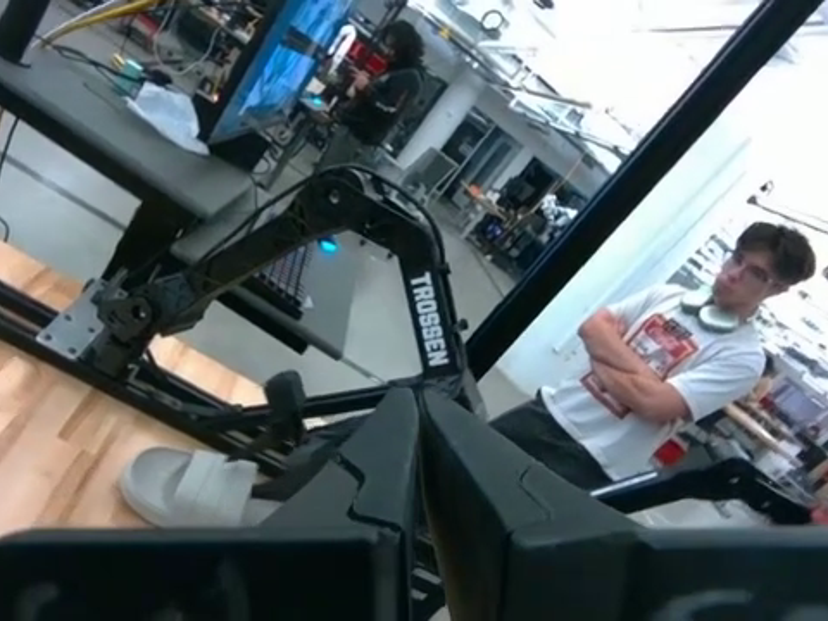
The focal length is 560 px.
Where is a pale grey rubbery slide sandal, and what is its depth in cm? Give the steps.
Position in the image: (183, 485)
Edges: (119, 487), (250, 487)
Size in the image = 250 − 119 = 131 px
Actual size ≈ 13.5 cm
Distance = focal length × actual size ÷ size in the image = 560 × 13.5 ÷ 131 = 57.7 cm
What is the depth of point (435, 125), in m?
5.04
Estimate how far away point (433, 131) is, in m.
5.06
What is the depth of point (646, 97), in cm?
451.6
